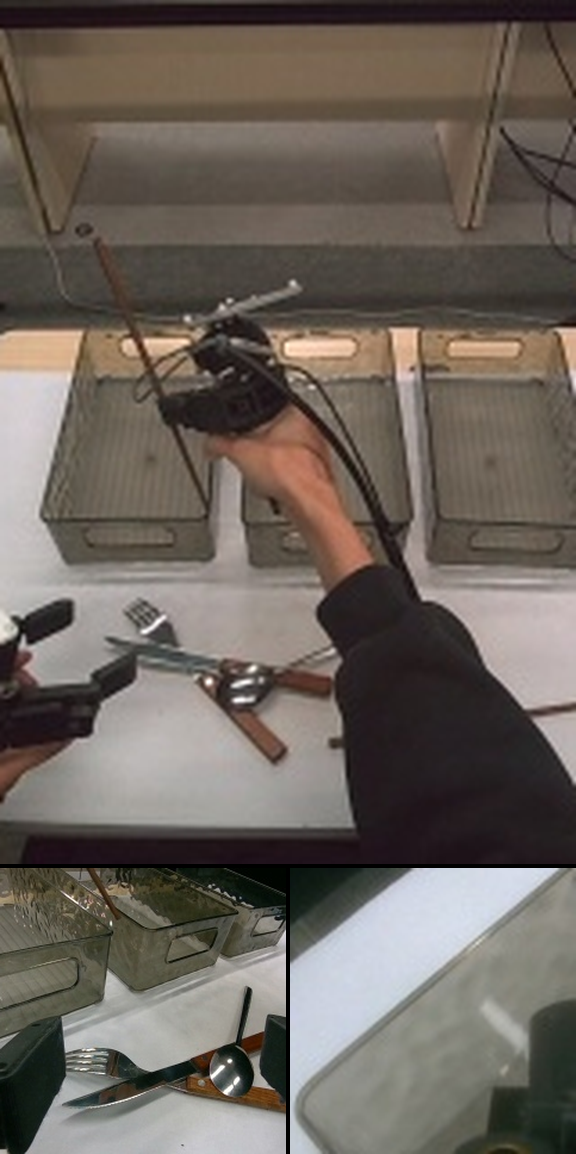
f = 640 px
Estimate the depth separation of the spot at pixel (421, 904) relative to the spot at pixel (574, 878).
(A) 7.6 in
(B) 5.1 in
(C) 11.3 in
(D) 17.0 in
(B)
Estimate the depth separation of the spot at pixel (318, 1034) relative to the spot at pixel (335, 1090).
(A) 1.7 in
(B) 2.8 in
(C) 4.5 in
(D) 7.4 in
(C)
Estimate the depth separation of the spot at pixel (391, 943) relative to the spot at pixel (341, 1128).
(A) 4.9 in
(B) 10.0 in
(A)
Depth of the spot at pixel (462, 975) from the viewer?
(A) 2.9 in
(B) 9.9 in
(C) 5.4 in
(B)
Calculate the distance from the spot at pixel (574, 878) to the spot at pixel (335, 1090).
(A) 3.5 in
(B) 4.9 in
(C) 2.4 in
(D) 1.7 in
(B)
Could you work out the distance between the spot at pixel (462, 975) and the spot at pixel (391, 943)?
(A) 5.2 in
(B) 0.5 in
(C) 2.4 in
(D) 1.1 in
(A)
